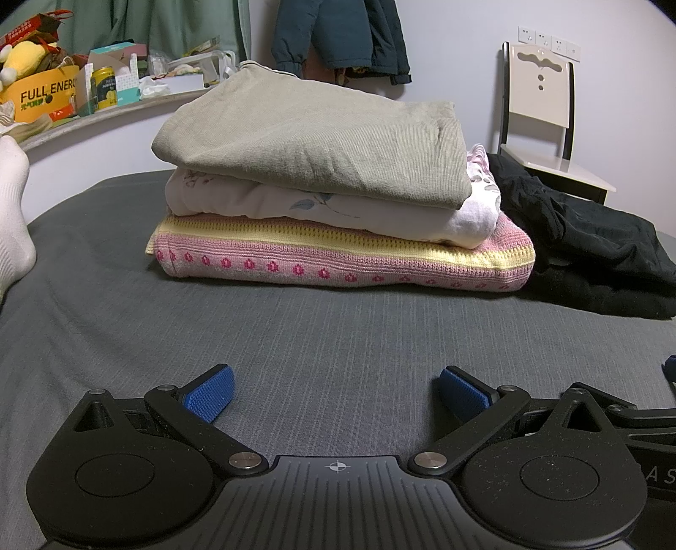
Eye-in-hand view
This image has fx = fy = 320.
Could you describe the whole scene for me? Three folded fabrics, one greyish-beige, one white with a floral print and one pink and yellow patterned, are stacked on a dark grey sheet next to some black cloth. Behind them are a pale chair, dark jackets hanging on the wall and a ledge cluttered with packages and a yellow plush toy. A black gripper with blue pads reaches in from the bottom of the view.
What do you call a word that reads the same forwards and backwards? A palindrome
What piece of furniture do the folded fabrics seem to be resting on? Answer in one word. Bed
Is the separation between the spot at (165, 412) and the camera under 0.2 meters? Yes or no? yes
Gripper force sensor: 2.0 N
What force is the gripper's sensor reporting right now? 2.0 N
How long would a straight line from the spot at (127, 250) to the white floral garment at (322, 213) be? approx. 0.206 meters
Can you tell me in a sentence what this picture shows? A black gripper with blue pads faces a stack of folded fabrics on a grey sheet, with a pile of black cloth beside it.
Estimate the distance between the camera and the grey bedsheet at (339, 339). approx. 0.168 meters
